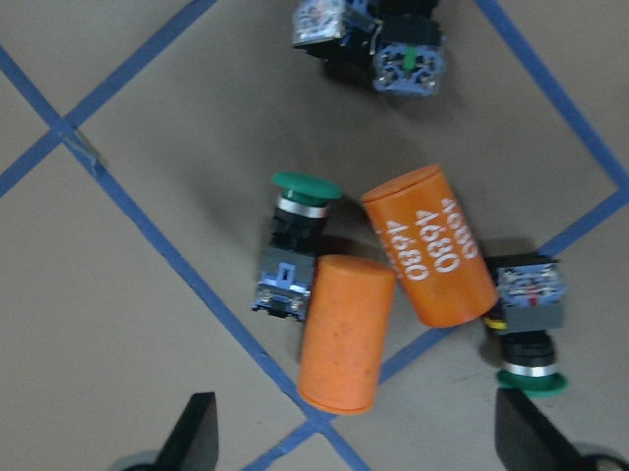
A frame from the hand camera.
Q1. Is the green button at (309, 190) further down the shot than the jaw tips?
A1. No

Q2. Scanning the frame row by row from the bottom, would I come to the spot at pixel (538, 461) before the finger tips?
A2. Yes

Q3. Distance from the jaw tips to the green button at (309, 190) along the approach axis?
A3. 8.0 cm

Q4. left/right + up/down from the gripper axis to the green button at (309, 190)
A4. 1.7 cm to the left / 7.3 cm up

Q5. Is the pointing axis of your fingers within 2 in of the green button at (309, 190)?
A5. No

